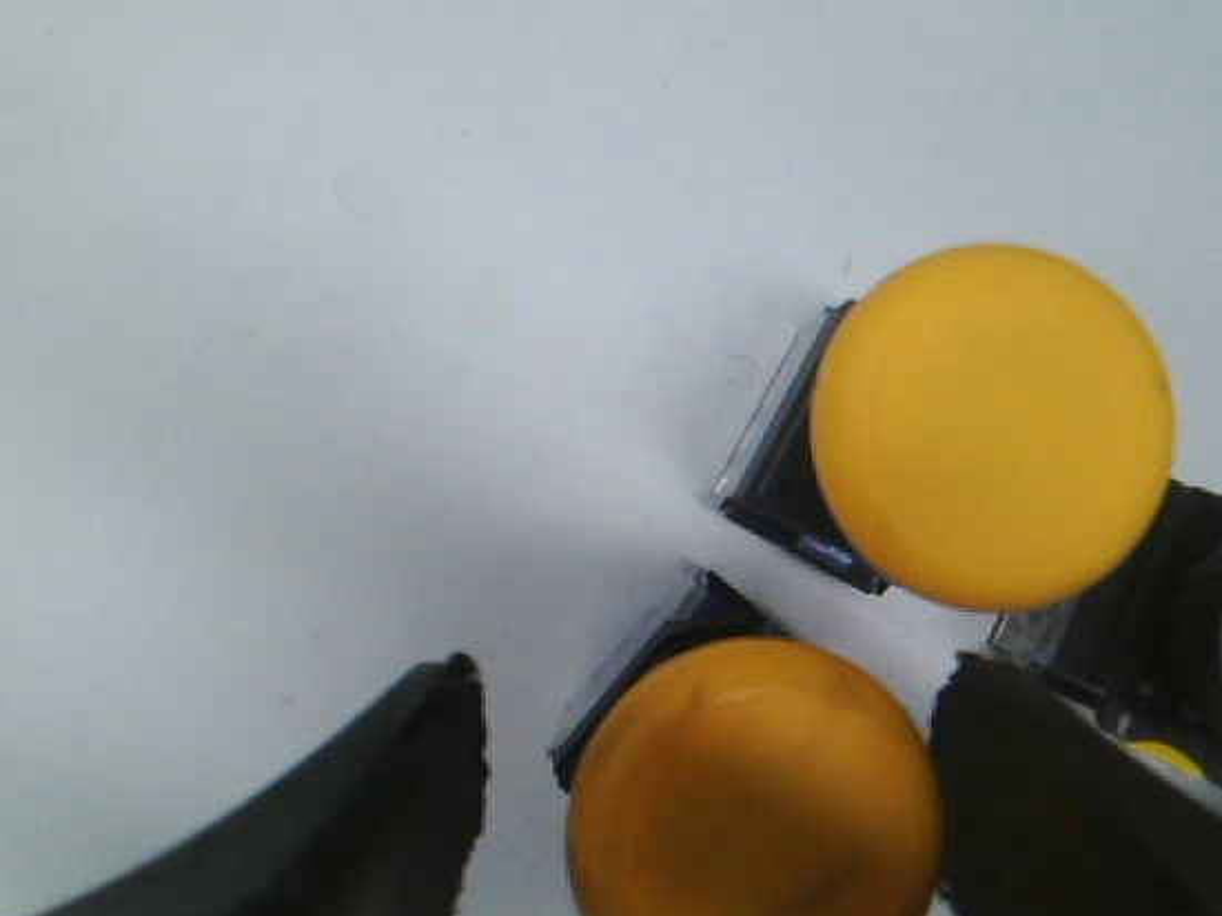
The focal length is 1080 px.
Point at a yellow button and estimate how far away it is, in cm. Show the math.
Location: (992, 415)
Endpoints: (810, 428), (1172, 428)
Size in the image = 1172 − 810 = 362 px
Physical size ≈ 3.8 cm
Depth = focal length × physical size / size in the image = 1080 × 3.8 / 362 = 11.3 cm
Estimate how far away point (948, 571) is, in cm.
11.1
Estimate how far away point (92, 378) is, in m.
0.173
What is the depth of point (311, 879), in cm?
7.7
